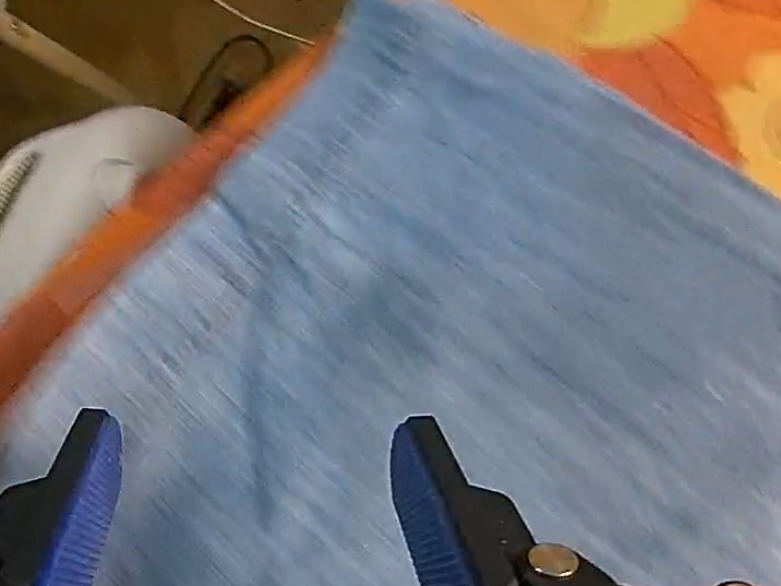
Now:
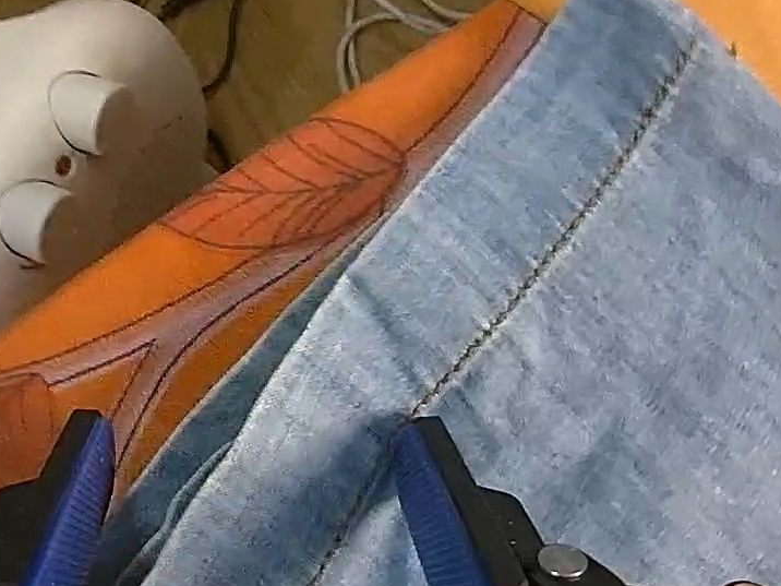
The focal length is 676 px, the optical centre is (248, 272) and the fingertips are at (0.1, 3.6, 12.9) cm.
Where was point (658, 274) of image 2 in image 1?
[416, 164]
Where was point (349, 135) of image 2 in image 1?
[228, 132]
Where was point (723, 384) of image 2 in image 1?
[475, 223]
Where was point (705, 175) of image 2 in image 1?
[442, 93]
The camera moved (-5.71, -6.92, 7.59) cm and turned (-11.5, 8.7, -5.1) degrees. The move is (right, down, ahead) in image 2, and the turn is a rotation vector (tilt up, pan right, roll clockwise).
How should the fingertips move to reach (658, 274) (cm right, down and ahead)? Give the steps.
In image 1: (416, 164)
Lens distortion: too large to triangulate
Estimated depth ≈ 11.8 cm
Right of the camera ≈ 8.2 cm
Down from the camera ≈ 0.0 cm
Offset = (right, down, depth) - fingertips = (8.2, 0.0, 11.8) - (0.1, 3.6, 12.9) = (8.1, -3.6, -1.1) cm
Between the fingers? no
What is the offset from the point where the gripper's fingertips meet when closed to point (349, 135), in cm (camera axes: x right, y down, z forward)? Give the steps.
In image 1: (228, 132)
Lens distortion: small
With the camera's turn undone = (228, 132) rotated by (11.5, -8.7, 5.1) degrees = (139, -27)
Disparity in x = 139 - 349 = -210 px
Pixels from centre = 139 - 248 = -109 px
Depth = (focal length * move right - pixels from centre * move ahead) / disparity = (676 * (-5.71) - (-109) * 7.59) / (-210) = (-3859.96 - (-827.31)) / (-210) = -3032.65 / (-210) = 14.4 cm
Right of the camera = (x - centre x) * depth / focal length = (349 - 248) * 14.4 / 676 = 2.2 cm
Down from the camera = (y - centre y) * depth / focal length = (135 - 272) * 14.4 / 676 = -2.9 cm
Offset = (right, down, depth) - fingertips = (2.2, -2.9, 14.4) - (0.1, 3.6, 12.9) = (2.1, -6.5, 1.5) cm
Between the fingers? no
